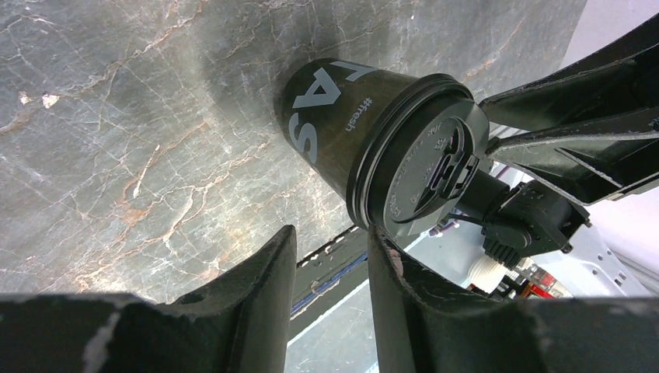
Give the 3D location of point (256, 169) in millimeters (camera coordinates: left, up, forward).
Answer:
(54, 13, 234)

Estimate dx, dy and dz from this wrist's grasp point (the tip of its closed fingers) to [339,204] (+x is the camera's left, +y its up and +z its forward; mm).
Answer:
(-7, 2, 175)

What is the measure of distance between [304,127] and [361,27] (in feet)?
0.31

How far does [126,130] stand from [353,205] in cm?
11.9

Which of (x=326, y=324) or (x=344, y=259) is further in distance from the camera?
(x=326, y=324)

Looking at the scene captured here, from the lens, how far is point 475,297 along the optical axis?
0.233ft

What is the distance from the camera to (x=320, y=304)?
0.39 meters

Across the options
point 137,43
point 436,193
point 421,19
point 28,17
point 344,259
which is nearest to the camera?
point 28,17

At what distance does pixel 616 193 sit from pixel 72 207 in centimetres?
30.9

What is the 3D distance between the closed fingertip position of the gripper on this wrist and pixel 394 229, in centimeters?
3.9

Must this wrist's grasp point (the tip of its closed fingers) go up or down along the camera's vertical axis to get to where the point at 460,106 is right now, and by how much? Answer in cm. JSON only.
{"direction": "up", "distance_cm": 5.6}

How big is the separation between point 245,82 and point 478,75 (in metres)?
0.29

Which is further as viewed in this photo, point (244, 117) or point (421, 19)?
point (421, 19)

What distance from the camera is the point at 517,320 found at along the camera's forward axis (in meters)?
0.03

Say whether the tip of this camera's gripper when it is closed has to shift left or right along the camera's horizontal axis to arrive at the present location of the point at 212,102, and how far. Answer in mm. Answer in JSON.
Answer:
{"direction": "left", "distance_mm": 67}

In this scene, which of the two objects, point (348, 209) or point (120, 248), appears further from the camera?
point (120, 248)

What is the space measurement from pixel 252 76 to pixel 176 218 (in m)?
0.10

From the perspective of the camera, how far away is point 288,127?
0.21 metres

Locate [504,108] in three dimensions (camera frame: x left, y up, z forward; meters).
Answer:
(-0.108, 0.051, 0.213)

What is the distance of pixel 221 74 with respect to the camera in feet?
0.60

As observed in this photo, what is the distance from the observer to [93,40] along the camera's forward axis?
0.460 ft

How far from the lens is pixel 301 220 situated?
0.974 ft

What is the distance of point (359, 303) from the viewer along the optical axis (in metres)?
0.48

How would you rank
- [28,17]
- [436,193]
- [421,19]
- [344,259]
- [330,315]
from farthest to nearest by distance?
[330,315]
[344,259]
[421,19]
[436,193]
[28,17]

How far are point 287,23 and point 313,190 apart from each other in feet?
0.44

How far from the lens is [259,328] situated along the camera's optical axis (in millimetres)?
74

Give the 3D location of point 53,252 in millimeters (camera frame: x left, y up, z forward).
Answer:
(146, -34, 172)
